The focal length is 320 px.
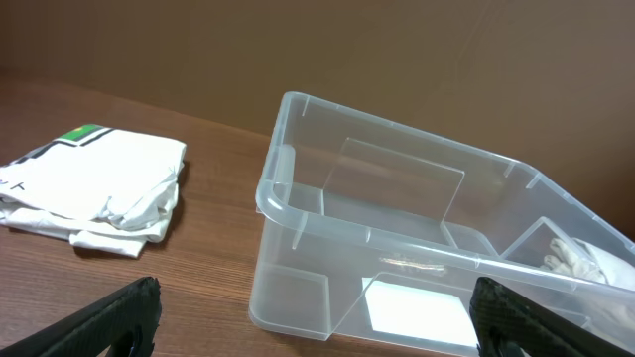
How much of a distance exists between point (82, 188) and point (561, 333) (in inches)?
14.42

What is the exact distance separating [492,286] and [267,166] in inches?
6.99

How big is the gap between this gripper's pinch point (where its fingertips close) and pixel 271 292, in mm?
164

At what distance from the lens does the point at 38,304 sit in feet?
0.76

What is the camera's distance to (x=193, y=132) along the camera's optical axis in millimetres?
536

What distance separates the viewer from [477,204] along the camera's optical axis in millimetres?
508

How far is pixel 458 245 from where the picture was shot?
1.574ft

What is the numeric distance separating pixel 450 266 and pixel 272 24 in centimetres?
45.5

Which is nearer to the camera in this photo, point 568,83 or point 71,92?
point 71,92

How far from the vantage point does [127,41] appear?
515mm

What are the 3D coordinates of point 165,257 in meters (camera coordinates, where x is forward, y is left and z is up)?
(0.301, 0.144, -0.073)

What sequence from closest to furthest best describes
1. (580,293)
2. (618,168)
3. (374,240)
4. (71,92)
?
(374,240), (580,293), (71,92), (618,168)

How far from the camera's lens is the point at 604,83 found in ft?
1.90

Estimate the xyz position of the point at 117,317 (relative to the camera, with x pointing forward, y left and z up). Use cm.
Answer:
(7.6, 4.8, -3.3)

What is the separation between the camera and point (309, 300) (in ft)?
0.82

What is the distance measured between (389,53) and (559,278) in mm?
425

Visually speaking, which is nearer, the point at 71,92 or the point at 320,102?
the point at 320,102

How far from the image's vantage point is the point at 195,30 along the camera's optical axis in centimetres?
51.1

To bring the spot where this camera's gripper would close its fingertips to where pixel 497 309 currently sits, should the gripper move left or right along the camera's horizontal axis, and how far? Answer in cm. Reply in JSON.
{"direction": "right", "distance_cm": 4.7}

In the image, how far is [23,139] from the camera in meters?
0.39

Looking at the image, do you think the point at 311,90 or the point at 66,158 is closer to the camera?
the point at 66,158

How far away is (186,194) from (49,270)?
15.5cm

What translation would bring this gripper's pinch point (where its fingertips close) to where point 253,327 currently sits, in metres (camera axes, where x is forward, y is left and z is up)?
(0.174, 0.054, -0.091)

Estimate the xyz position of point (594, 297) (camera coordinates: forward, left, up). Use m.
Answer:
(0.232, -0.201, -0.087)

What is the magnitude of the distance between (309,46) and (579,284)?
1.534 feet

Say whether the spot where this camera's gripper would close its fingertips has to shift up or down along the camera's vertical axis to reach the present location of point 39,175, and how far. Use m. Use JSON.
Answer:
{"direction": "up", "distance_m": 0.038}

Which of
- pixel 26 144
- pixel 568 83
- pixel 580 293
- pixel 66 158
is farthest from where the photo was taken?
pixel 568 83
